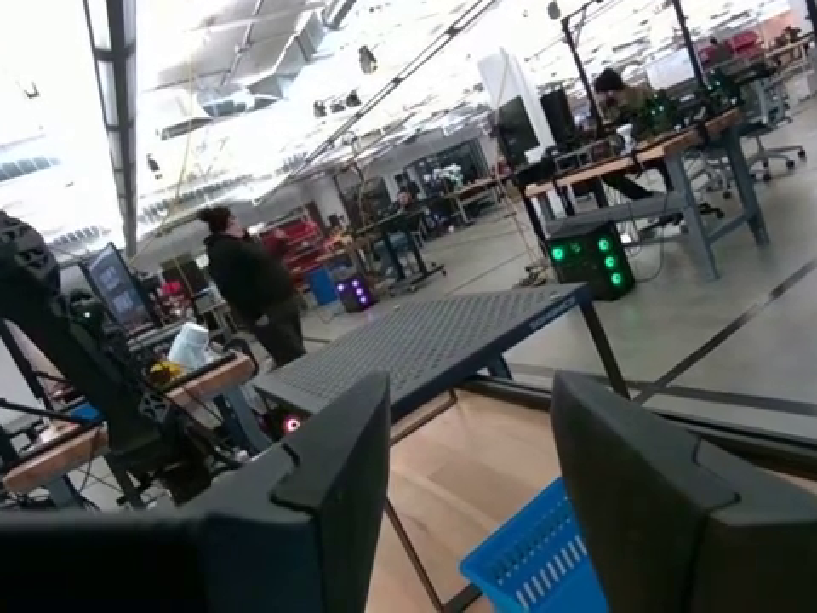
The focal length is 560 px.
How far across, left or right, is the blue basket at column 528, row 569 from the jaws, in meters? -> My estimate is 0.054 m right.
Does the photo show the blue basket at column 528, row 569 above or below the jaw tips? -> In the photo, the blue basket at column 528, row 569 is below the jaw tips.
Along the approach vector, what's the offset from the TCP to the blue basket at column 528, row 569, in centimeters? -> 17.3 cm in the pointing direction.
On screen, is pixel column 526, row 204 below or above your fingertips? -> In the image, pixel column 526, row 204 is above the fingertips.
